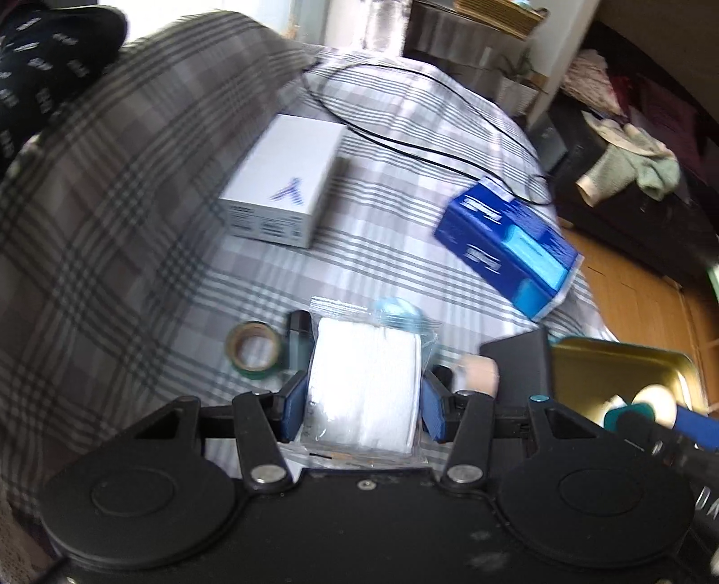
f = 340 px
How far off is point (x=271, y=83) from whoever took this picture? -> 404 millimeters
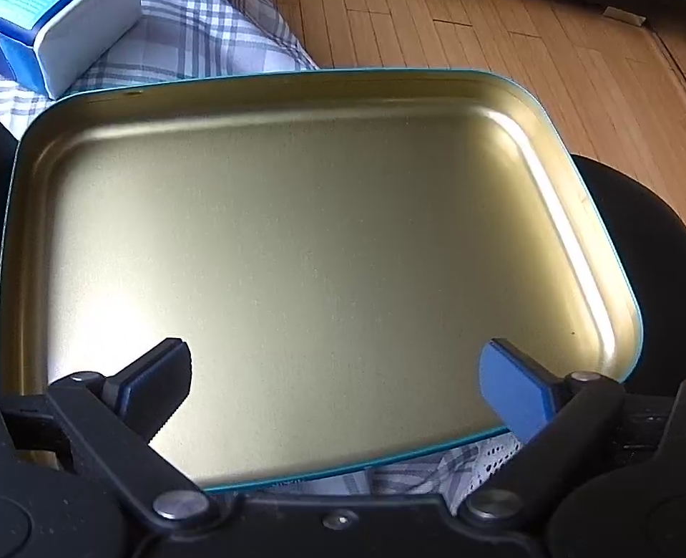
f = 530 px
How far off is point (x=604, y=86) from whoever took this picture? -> 1054 millimeters
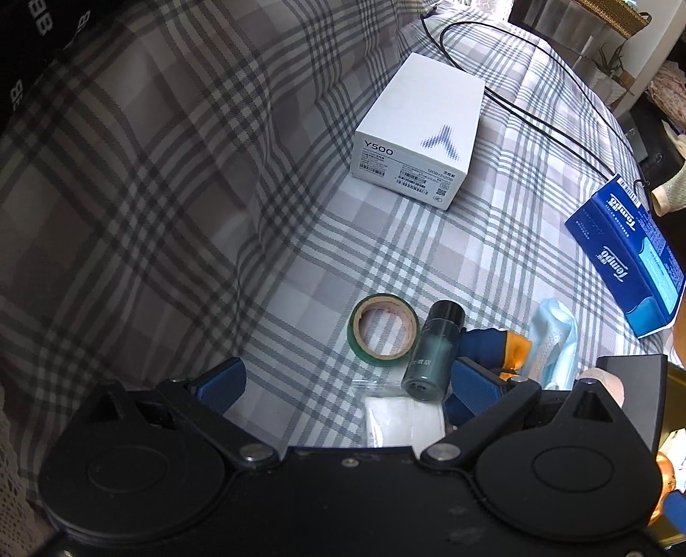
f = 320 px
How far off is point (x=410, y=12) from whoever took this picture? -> 364 millimeters
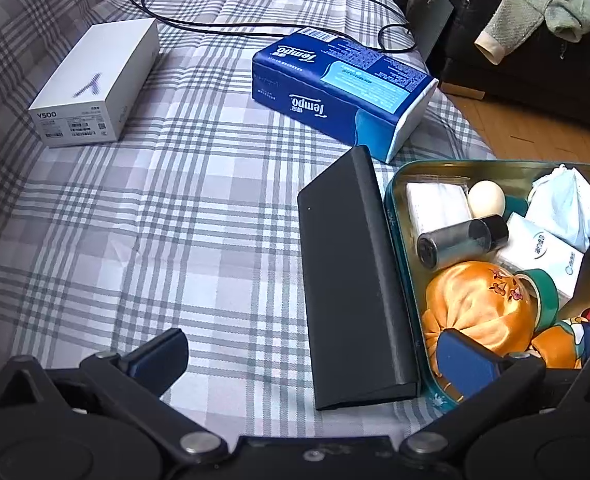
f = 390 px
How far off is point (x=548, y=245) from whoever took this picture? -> 260 millimeters
